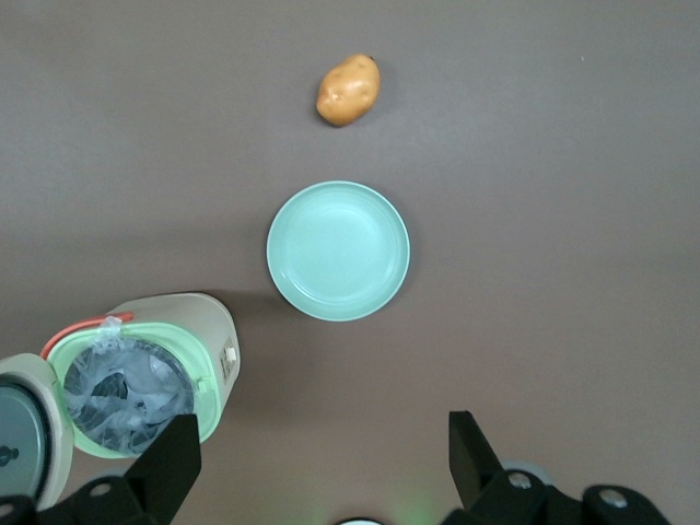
> Does the spot at pixel (336, 186) or the spot at pixel (313, 468) sit farther from the camera?
Given the spot at pixel (336, 186) and the spot at pixel (313, 468), the farther one from the lens is the spot at pixel (313, 468).
> What's the distance from my viewpoint to the spot at pixel (238, 348)?
As far as I can tell, the spot at pixel (238, 348) is 64.3 centimetres from the camera.
> Say the depth of the spot at pixel (197, 246).
The spot at pixel (197, 246) appears at a camera distance of 60.7 centimetres.
> For this image, is the spot at pixel (477, 195) less than 30 centimetres away from the camera? Answer yes or no.
no
> Work out how far the spot at pixel (46, 56) is from the camera's viewpoint.
The estimated depth of the spot at pixel (46, 56) from the camera is 54.7 centimetres.
> How distant is the spot at pixel (238, 348) from the spot at pixel (336, 186)?
The direct distance between the spot at pixel (336, 186) and the spot at pixel (238, 348) works out to 28.7 centimetres.
> Range to the spot at pixel (572, 272)?
From the lens, the spot at pixel (572, 272) is about 63.8 centimetres away.
